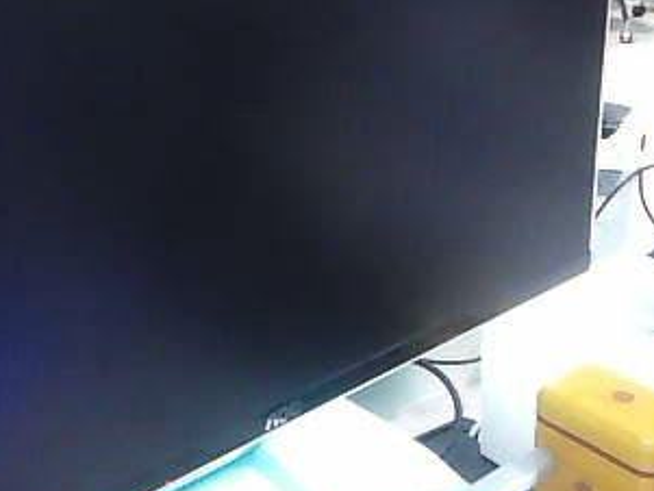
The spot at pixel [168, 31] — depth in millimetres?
386 millimetres
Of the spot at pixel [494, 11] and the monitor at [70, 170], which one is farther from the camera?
The spot at pixel [494, 11]
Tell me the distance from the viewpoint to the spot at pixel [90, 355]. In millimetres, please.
414 millimetres
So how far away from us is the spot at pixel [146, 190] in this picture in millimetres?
404 millimetres
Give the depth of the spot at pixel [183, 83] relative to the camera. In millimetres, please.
399 millimetres
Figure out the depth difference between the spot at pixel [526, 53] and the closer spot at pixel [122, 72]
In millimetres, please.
156 millimetres
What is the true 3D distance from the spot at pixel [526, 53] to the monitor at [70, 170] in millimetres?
269 millimetres
